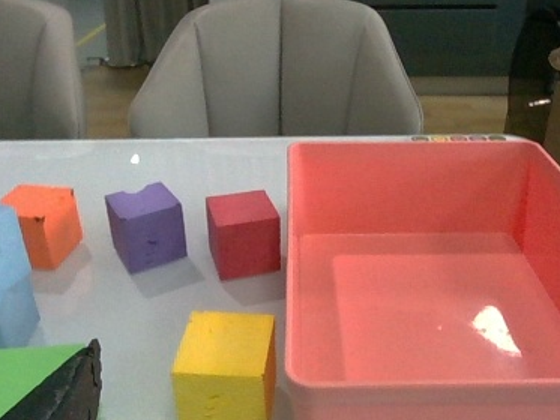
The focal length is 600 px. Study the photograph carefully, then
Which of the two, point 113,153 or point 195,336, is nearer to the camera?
point 195,336

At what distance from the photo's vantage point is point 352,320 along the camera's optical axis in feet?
1.70

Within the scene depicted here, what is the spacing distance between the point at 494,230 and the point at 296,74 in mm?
520

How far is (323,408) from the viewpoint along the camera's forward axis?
0.32 metres

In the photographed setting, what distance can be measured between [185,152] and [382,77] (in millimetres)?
361

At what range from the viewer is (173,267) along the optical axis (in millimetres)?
591

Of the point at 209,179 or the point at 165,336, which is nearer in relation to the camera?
the point at 165,336

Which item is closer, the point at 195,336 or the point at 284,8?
the point at 195,336

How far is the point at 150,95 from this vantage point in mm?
974

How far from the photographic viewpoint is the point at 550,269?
1.766ft

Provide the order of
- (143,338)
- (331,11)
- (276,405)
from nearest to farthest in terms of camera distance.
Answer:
(276,405), (143,338), (331,11)

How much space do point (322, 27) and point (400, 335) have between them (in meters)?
0.66

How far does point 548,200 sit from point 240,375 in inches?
13.50

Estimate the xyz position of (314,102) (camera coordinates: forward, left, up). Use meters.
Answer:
(1.049, -0.060, 0.187)

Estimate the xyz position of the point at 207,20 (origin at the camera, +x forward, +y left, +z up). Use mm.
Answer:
(1009, 122, 319)

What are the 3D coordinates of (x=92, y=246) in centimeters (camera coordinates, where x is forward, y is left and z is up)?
(62.6, 19.8, -3.9)

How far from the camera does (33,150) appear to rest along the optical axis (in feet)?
2.84

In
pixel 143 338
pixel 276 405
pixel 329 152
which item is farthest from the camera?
pixel 329 152

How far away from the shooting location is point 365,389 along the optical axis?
1.026 ft

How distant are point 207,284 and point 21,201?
0.661 feet

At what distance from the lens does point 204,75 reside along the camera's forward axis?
1.03 metres

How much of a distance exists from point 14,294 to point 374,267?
323mm

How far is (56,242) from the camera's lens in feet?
1.92
